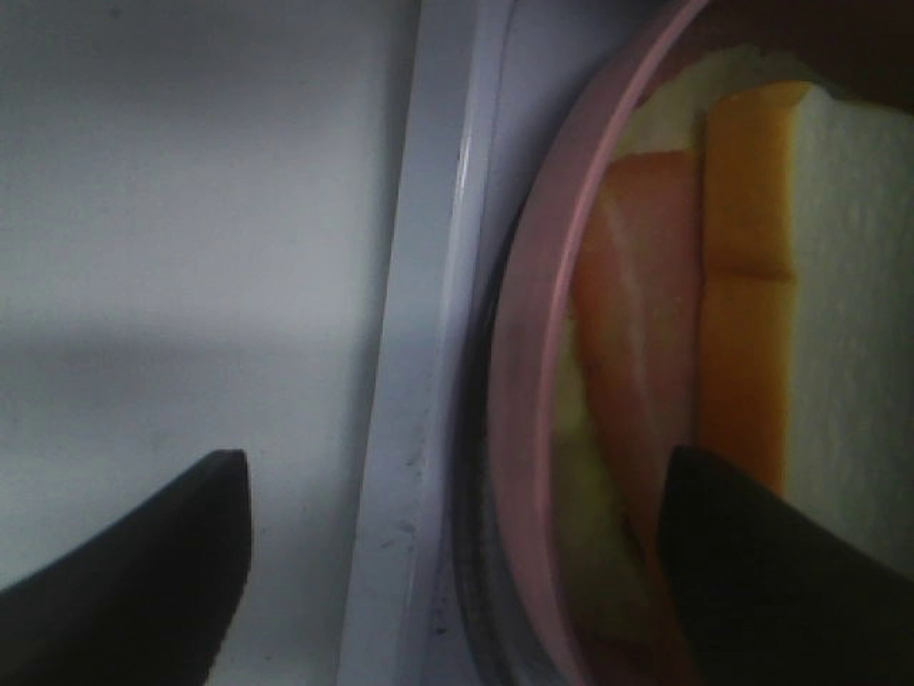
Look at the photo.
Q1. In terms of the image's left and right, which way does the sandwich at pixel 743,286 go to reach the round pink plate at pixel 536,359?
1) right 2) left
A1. 2)

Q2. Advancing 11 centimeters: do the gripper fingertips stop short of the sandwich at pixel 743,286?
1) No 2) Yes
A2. 1)

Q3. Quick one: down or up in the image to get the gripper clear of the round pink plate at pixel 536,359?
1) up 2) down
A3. 2)

